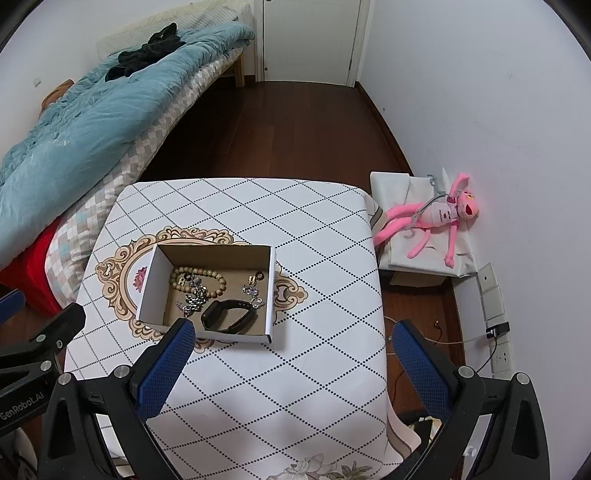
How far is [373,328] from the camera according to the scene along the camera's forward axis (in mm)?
321

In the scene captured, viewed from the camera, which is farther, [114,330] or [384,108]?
[384,108]

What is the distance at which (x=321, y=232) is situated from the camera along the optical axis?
410 millimetres

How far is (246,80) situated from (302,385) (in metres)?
2.339

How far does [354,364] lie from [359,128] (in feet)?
4.980

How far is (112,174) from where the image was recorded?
0.471 m

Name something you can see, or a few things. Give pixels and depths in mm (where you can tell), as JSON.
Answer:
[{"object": "cardboard box", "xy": [234, 261], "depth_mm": 340}, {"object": "bead bracelet", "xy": [195, 280]}]

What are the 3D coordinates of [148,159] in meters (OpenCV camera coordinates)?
(-0.438, -0.248, 0.583)

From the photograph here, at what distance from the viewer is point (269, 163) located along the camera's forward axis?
3.840 feet

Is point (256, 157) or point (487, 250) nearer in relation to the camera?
point (487, 250)

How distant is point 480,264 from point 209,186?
81.1 centimetres

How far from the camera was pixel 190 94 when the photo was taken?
81.1 cm

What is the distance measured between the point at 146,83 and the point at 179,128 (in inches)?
35.42

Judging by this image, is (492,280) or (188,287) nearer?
(188,287)

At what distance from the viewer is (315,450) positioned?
22.2 cm

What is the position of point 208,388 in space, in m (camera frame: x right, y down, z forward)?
(-0.119, 0.202, 0.262)

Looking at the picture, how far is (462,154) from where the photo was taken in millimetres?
668

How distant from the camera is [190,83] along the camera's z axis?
82.1 centimetres
